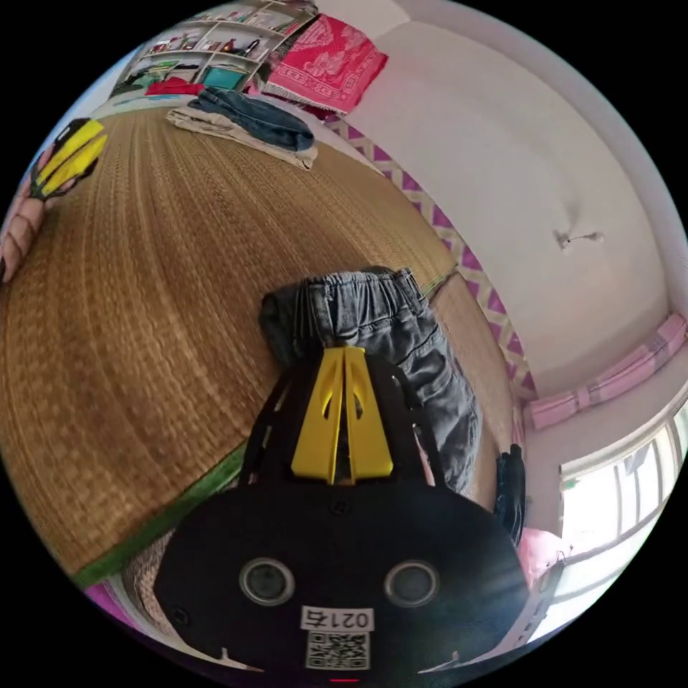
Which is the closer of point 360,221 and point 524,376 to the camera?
point 360,221

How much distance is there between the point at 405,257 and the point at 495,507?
2.464 feet

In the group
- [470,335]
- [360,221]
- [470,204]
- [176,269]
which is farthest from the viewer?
[470,204]

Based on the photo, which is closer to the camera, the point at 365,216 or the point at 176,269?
the point at 176,269

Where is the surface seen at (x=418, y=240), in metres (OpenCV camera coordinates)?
(0.286, -0.444, 0.723)

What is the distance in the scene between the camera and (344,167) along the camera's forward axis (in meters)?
0.602

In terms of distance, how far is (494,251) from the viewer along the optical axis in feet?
3.679

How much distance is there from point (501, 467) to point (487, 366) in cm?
43.5

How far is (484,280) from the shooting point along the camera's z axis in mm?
1228

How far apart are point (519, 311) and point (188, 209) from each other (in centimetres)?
179.6

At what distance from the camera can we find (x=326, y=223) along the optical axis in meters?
0.316

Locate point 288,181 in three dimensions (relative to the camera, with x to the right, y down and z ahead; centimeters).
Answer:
(-11.3, -32.2, 29.9)

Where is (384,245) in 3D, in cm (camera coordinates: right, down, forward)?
(8.8, -25.0, 44.3)

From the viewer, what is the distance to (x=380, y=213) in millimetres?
561

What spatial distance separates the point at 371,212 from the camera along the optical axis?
19.86 inches

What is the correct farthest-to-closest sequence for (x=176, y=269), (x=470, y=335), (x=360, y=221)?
(x=470, y=335), (x=360, y=221), (x=176, y=269)

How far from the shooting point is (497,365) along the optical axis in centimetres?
96.4

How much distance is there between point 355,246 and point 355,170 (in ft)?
2.251

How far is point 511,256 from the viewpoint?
3.534 feet

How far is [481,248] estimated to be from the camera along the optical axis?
1.157 metres

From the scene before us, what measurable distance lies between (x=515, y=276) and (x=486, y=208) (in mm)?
539

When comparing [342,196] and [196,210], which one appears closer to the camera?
[196,210]

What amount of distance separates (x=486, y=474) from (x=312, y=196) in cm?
76.5
